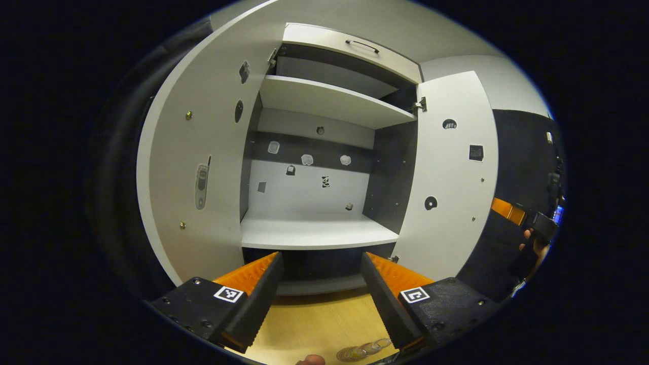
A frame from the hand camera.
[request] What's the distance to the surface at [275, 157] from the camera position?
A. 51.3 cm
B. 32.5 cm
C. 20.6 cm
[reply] A
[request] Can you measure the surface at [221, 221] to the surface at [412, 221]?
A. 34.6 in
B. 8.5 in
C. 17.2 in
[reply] C
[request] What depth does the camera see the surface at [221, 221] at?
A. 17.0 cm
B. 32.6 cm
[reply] A
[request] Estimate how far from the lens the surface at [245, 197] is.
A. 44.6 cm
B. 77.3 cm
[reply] A
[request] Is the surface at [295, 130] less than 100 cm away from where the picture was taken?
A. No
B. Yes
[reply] B
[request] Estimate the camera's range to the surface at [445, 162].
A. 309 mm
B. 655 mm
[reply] A
